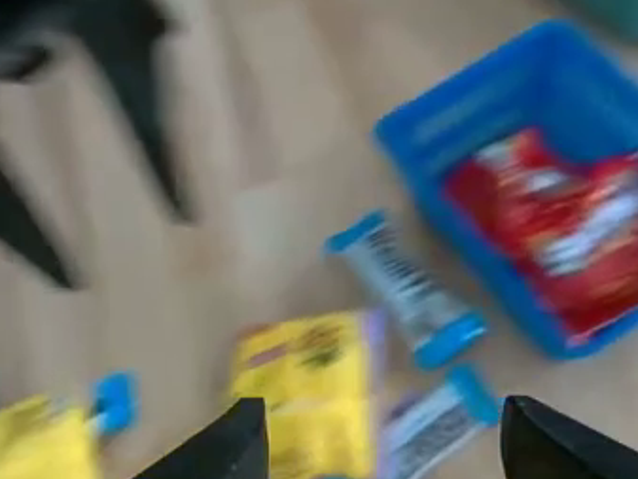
For the blue basket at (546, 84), give the up-or-down offset from the gripper's boresight in the wrist image.
1: up 0.06m
2: down 0.06m
1
Does the blue basket sit on the left-hand side of the gripper in this picture?
1: No
2: Yes
1
The yellow pack at (301, 360) is on the left or the right of the end effector?
1: left
2: right
1
can u tell if the red candy pack at (587, 235) is left or right of gripper
1: right
2: left
1
